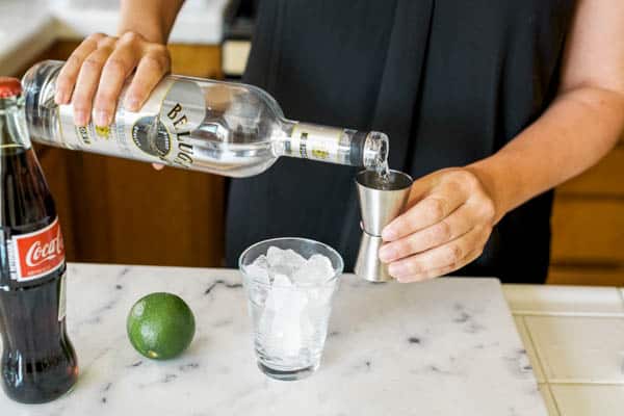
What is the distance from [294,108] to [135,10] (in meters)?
0.26

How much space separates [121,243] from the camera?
215 cm

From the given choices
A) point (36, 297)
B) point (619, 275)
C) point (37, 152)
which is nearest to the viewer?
point (36, 297)

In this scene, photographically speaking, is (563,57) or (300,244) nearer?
(300,244)

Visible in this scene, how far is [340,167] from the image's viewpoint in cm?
122

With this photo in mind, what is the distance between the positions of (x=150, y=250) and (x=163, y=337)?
4.44 feet

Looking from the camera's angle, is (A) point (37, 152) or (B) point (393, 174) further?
(A) point (37, 152)

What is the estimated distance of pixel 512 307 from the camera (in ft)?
3.29

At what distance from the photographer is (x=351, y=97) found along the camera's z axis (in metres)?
1.19

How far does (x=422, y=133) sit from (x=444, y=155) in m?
0.04

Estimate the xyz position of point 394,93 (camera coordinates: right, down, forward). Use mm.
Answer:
(112, -156, 1152)

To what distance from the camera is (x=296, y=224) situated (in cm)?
128

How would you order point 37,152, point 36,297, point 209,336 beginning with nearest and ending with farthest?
point 36,297, point 209,336, point 37,152

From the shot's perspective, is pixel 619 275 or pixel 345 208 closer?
pixel 345 208

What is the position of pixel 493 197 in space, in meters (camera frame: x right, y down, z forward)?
(0.21, -0.01, 0.97)

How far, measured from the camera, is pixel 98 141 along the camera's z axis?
891 mm

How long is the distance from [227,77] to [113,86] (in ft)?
3.41

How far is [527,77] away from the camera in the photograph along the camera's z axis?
115 centimetres

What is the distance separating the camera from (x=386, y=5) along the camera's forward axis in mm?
1132

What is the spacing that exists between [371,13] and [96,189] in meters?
1.12

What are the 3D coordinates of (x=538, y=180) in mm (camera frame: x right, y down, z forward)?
(279, -34, 1048)

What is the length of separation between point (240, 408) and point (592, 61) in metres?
0.68

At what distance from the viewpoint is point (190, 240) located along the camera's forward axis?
2.14 m
